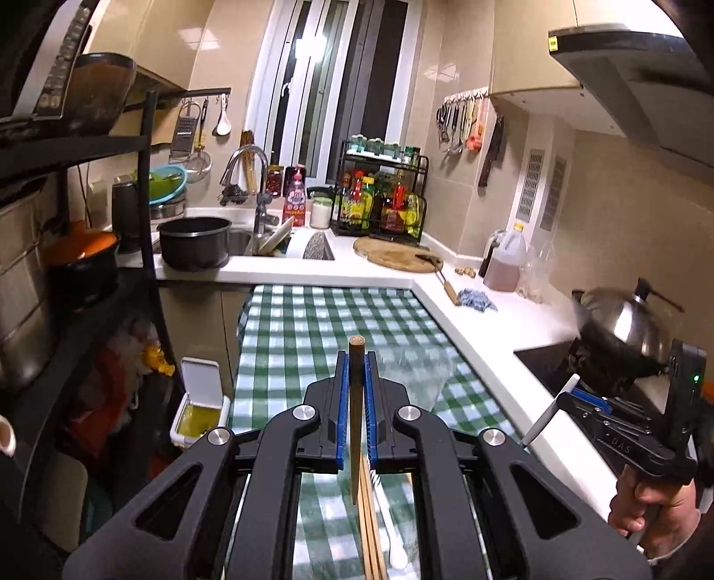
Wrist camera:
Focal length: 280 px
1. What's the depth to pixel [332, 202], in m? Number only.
1.213
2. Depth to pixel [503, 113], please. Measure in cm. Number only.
75.3
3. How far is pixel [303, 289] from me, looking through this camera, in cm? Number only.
78.5
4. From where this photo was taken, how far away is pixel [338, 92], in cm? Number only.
109.4
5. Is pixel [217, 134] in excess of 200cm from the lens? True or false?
false
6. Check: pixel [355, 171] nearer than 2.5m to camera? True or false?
true
